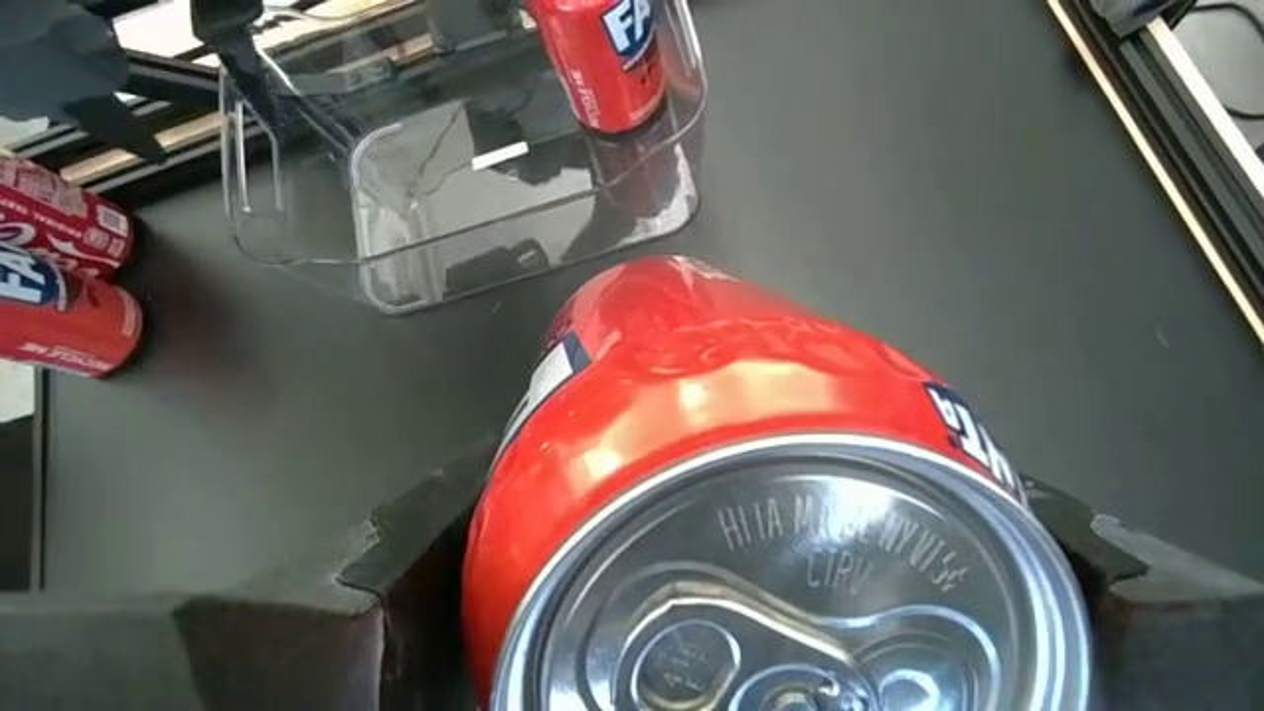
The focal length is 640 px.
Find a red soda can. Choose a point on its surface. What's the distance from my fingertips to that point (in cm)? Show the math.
Where the fingertips would meet: pixel (703, 467), depth ≈ 10.9 cm
Red soda can: pixel (761, 544), depth ≈ 5.5 cm
Ahead = object depth - fingertip depth = 5.5 - 10.9 = -5.4 cm
Right of the fingertips ≈ 0.0 cm
Down from the fingertips ≈ -0.2 cm
Straight-line distance = √(ahead² + right² + down²) = √((-5.4)² + 0.0² + (-0.2)²) = 5.4 cm
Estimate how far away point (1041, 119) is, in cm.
38.1
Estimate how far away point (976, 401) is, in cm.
34.4
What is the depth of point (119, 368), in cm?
44.8
